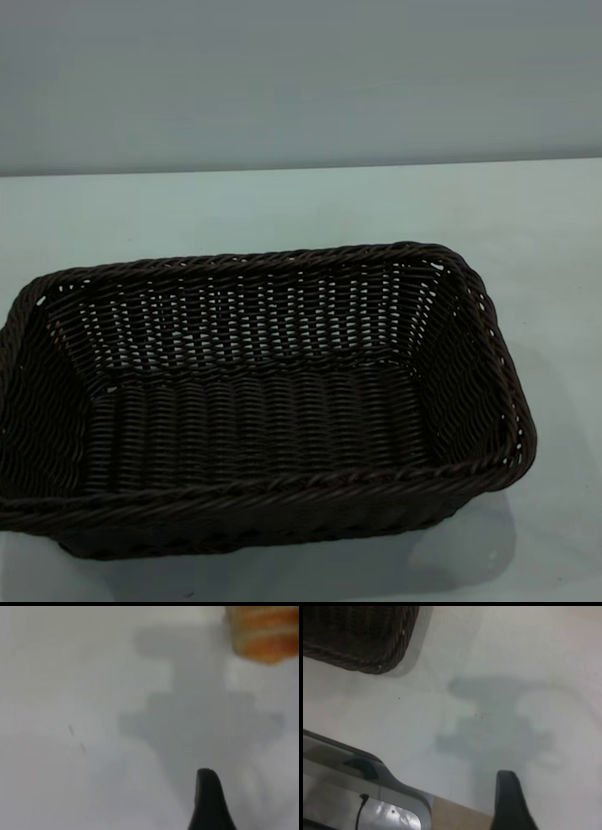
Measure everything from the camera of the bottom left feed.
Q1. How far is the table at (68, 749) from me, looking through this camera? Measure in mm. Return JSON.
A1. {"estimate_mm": 325}

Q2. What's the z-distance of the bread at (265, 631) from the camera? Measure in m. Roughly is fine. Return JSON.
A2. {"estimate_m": 0.23}

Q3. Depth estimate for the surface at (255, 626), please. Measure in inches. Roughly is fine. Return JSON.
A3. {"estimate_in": 9}

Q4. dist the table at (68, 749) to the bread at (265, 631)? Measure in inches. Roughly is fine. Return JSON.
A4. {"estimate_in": 9}

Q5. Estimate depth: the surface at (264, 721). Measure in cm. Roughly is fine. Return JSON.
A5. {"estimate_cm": 29}

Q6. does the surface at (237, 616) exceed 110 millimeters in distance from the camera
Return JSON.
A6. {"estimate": true}

